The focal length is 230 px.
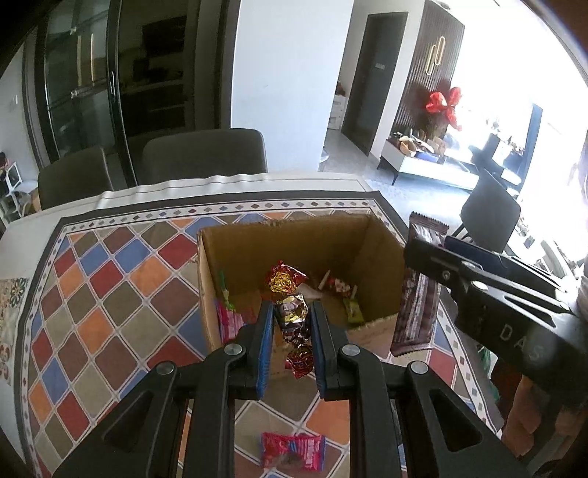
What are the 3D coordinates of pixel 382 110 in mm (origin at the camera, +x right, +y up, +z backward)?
(1135, 1745, -2280)

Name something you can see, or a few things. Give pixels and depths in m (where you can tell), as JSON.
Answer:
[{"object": "open cardboard box", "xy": [236, 234], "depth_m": 0.250}, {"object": "tablecloth", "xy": [110, 294], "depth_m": 0.304}, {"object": "red-gold foil candy", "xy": [285, 277], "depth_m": 0.125}, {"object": "pink snack packet", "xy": [294, 455]}, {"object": "foil-wrapped candy", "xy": [292, 313], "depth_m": 0.111}]

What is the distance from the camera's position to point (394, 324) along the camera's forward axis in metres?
0.204

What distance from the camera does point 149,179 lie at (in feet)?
1.739

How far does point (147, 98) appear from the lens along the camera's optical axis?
2.045 meters

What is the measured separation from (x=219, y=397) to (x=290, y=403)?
0.256 m

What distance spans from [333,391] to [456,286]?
0.252 feet

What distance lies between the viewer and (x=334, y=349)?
0.081 meters

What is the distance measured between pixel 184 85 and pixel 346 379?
1.631m

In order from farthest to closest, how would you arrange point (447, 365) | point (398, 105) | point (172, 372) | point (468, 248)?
point (398, 105), point (447, 365), point (468, 248), point (172, 372)

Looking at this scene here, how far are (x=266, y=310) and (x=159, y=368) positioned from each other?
0.058m

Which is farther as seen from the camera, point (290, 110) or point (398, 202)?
point (398, 202)

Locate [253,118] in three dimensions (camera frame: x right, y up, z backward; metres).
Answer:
(-0.215, 0.751, -1.121)

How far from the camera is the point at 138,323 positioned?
286 millimetres

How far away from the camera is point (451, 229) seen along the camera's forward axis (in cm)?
187.2

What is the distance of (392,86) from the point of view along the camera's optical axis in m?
1.841

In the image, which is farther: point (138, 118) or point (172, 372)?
point (138, 118)

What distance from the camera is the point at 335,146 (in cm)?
270.9
